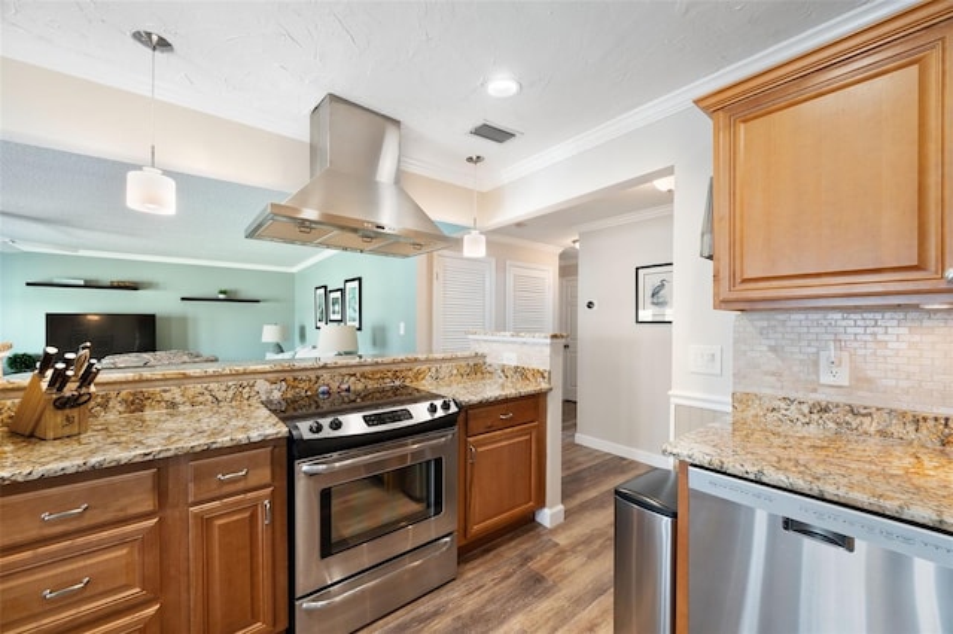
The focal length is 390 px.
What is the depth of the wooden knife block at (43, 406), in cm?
135.1
